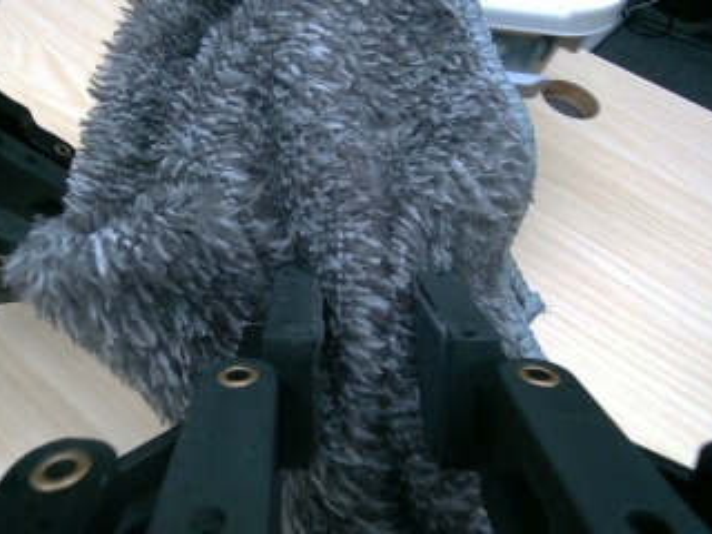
So how much further back is pixel <586, 136> than pixel <508, 123>, then?
27.2 cm.
So how much further back is pixel <644, 30> than pixel <604, 76>, then?
148.2 cm.
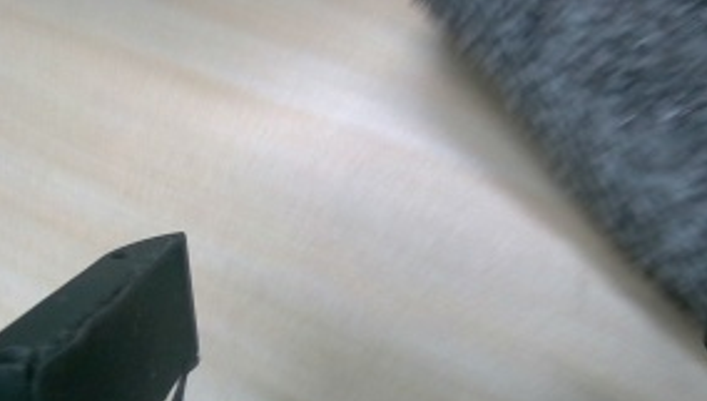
So how much further back is pixel <556, 185> than pixel <668, 372>, then?
2.5 cm.
So how much further back is pixel <392, 83> than pixel <633, 267>, then?
3.6 cm.
